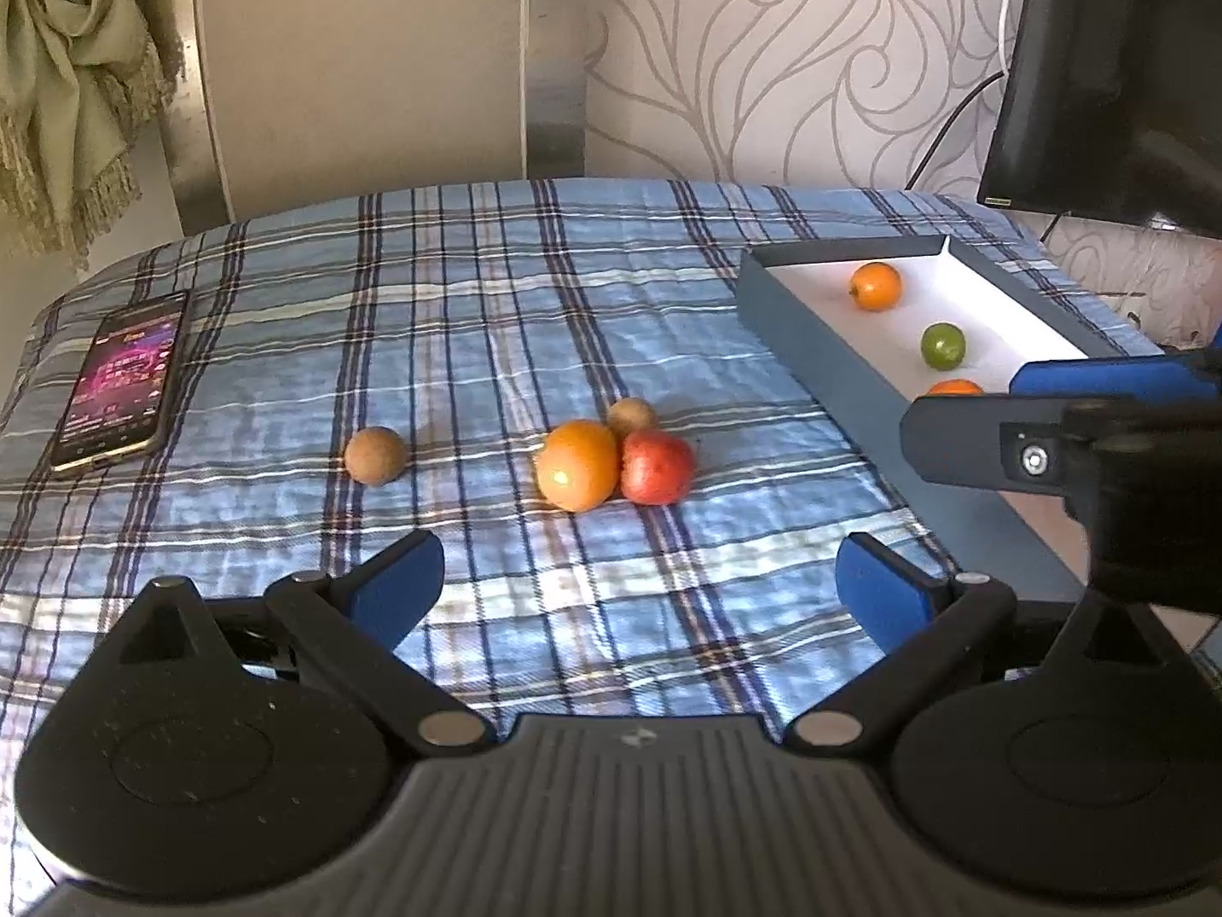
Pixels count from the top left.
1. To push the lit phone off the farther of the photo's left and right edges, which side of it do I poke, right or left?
left
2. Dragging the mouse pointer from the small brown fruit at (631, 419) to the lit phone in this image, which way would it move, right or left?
left
